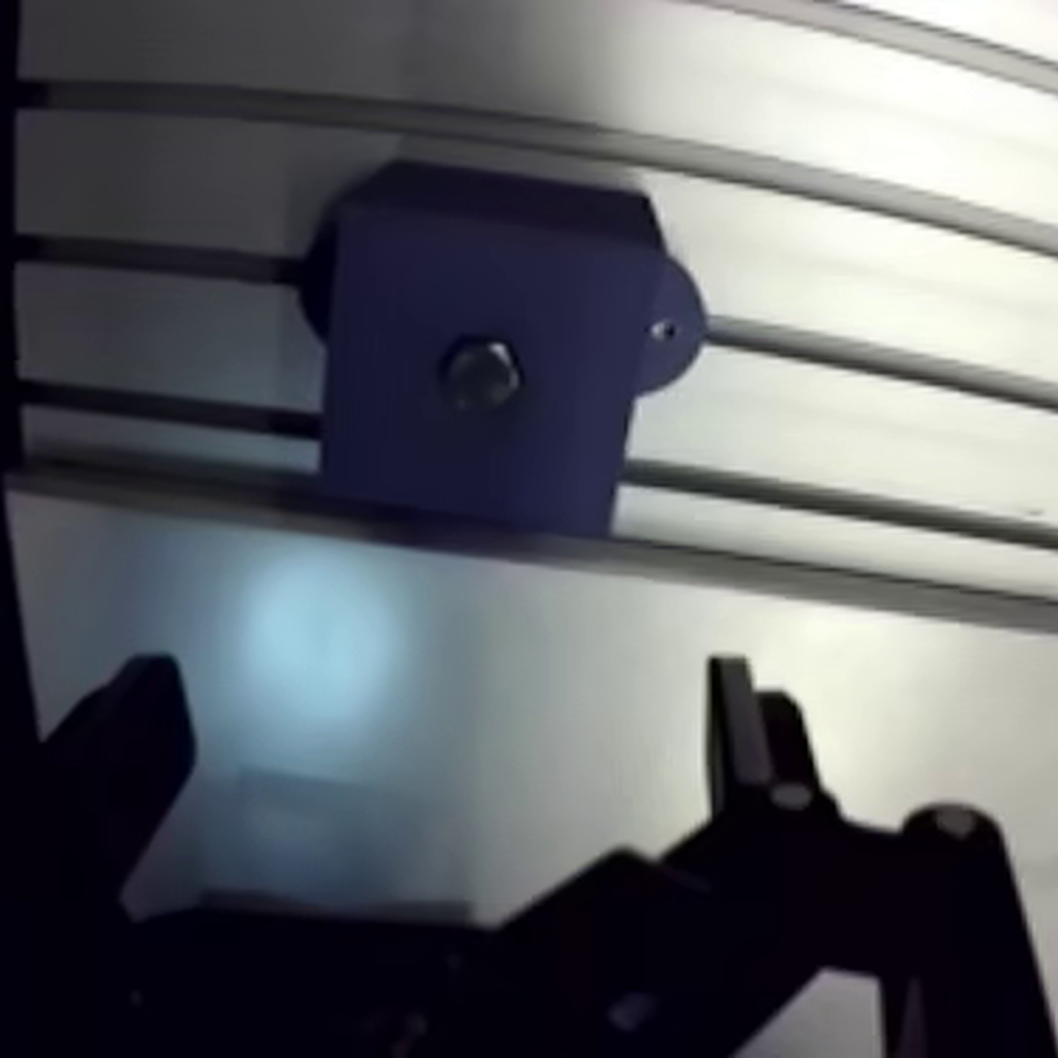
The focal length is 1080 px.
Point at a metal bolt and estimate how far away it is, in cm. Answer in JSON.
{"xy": [482, 381], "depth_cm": 24.7}
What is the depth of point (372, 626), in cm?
35.1
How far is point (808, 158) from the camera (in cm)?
29.2
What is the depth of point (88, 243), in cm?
29.9
